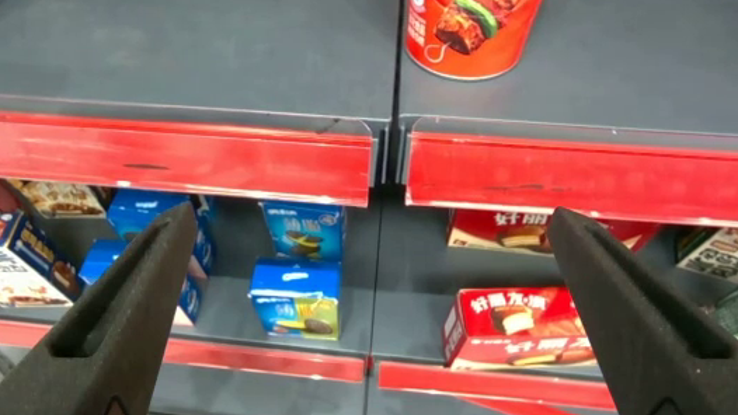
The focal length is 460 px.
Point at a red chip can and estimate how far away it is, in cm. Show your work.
Pixel: (472, 17)
Edges: (406, 30), (529, 30)
Size in the image = 529 - 406 = 123 px
True size ≈ 6.8 cm
Depth = focal length * true size / size in the image = 460 * 6.8 / 123 = 25.4 cm
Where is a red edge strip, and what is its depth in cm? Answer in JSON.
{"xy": [202, 354], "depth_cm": 63.4}
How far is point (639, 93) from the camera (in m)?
0.258
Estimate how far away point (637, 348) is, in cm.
8.8
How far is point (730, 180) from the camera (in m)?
0.245
